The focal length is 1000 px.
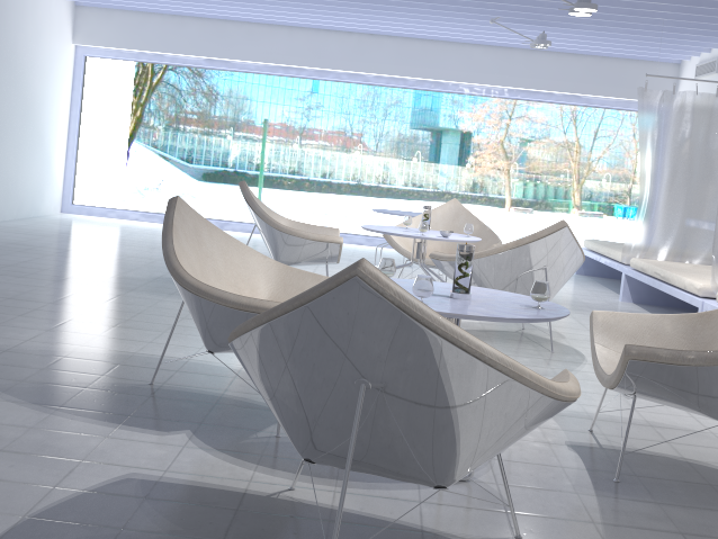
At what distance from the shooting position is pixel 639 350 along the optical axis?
3.22 metres

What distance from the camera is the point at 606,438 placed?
3928 mm

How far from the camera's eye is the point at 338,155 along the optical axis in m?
13.3

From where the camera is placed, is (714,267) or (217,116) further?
(217,116)

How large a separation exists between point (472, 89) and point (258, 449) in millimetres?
8846

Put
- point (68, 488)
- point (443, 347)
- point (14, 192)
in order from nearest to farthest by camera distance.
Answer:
point (443, 347) → point (68, 488) → point (14, 192)

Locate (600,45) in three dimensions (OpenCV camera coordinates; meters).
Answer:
(2.57, -2.39, 10.60)

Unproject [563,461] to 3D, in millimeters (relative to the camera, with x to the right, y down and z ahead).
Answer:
(709, 667, 3530)

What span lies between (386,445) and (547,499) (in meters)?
0.95

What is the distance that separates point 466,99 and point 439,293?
9.99 m

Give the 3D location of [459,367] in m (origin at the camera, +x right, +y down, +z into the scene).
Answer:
(0.22, 0.21, 2.18)

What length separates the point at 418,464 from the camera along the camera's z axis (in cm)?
237

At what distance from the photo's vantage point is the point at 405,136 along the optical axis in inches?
522

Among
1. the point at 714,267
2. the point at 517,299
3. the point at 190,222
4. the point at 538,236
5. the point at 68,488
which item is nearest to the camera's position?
the point at 68,488

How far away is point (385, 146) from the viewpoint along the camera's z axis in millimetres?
13269

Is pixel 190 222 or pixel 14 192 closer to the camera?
pixel 190 222

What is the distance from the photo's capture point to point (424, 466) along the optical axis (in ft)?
7.77

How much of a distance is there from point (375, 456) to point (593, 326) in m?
1.85

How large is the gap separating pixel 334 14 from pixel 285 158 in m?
3.33

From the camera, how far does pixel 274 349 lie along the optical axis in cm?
233

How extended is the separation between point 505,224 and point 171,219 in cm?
994

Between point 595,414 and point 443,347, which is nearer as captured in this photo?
point 443,347

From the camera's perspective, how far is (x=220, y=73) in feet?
43.4
